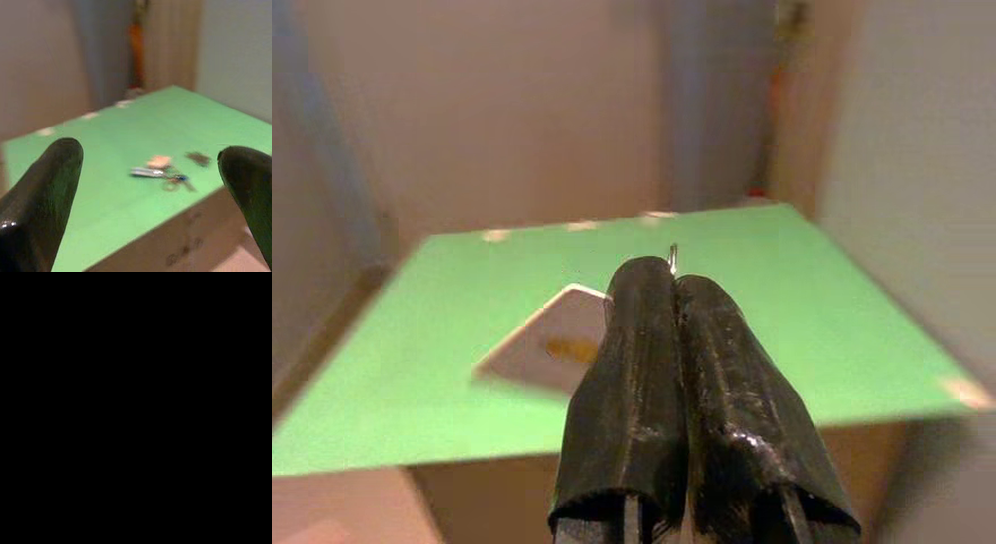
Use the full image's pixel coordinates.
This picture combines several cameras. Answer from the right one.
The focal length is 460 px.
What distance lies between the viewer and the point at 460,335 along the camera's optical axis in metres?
0.51

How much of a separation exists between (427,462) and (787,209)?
0.65m

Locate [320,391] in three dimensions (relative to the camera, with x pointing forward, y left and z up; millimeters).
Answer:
(439, 303, -117)

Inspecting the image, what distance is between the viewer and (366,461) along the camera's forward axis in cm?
36.6

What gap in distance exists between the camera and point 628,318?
71 mm

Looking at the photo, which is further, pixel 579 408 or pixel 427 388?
pixel 427 388

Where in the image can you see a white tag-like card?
(548, 340)

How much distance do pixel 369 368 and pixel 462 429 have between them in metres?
0.15

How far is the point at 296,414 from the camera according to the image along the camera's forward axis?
0.41 meters

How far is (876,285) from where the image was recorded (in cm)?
56.2

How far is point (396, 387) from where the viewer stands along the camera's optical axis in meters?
0.44

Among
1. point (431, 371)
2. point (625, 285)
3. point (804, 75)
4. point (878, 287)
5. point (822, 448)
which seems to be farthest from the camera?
point (804, 75)

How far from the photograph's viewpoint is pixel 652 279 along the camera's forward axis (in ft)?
0.27

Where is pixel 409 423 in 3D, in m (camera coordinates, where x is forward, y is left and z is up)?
(0.399, 0.198, -0.134)

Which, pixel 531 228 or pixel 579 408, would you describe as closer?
pixel 579 408

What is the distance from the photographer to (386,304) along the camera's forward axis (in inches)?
22.68

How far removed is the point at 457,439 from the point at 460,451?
14 mm
